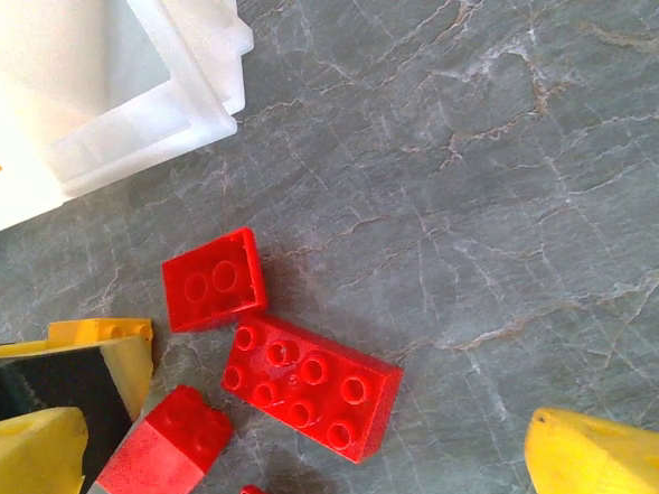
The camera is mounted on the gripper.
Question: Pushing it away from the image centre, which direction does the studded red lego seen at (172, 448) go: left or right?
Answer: left

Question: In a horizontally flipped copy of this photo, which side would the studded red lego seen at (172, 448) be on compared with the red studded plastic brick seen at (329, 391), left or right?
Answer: right

